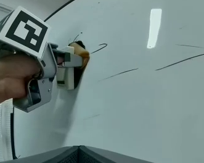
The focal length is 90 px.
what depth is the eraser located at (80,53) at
about 23.9 centimeters

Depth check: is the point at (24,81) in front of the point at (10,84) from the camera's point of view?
no

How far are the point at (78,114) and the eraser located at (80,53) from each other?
about 15.9 centimeters

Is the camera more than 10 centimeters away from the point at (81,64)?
yes

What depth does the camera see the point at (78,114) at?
about 22.2 centimeters

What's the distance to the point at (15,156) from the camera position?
about 33.7 centimeters

